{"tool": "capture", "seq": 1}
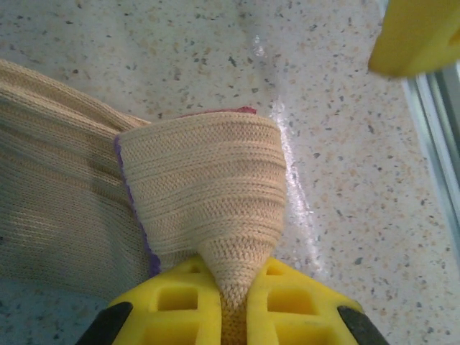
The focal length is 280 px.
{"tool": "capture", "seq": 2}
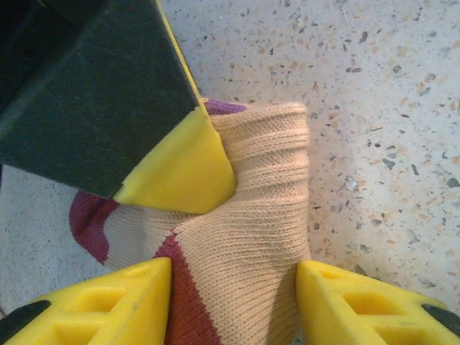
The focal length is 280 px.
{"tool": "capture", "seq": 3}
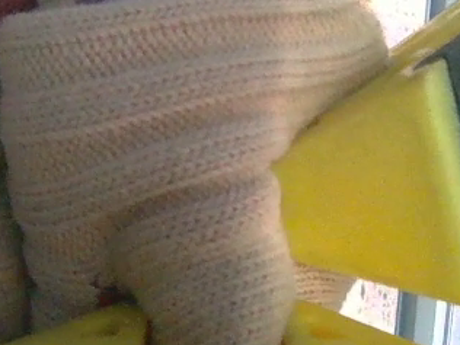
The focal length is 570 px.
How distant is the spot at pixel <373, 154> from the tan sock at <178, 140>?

0.027 metres

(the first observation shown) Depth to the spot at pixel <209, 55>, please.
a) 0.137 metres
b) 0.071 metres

a

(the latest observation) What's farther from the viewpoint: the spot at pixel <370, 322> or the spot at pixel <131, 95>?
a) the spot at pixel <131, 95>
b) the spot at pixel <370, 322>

b

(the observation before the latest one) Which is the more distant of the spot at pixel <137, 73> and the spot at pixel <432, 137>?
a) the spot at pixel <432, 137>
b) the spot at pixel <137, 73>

a

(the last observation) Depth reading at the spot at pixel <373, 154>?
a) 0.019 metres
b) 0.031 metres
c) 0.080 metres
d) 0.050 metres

c

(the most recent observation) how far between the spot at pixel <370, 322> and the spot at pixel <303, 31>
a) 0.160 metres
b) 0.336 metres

a

